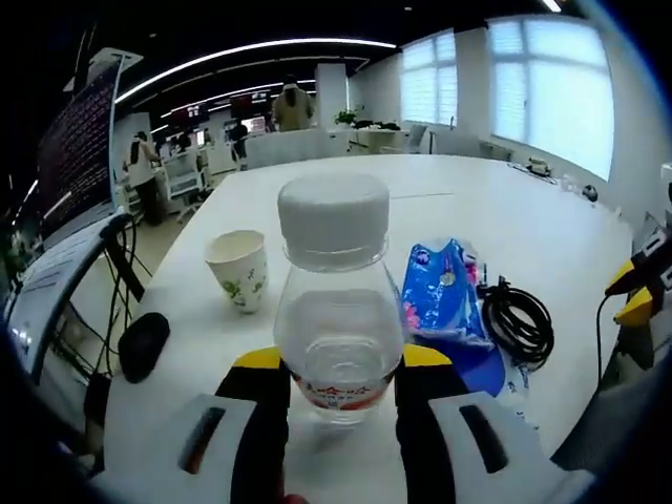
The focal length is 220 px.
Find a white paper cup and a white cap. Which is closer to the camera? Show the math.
White paper cup: pixel (232, 268), depth ≈ 19.5 cm
White cap: pixel (334, 214), depth ≈ 5.4 cm
Comparison: 5.4 < 19.5
Answer: white cap
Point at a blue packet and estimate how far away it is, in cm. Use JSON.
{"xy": [439, 299], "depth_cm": 20.5}
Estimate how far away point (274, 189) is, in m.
0.632
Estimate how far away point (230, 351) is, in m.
0.193
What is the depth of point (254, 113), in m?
2.649
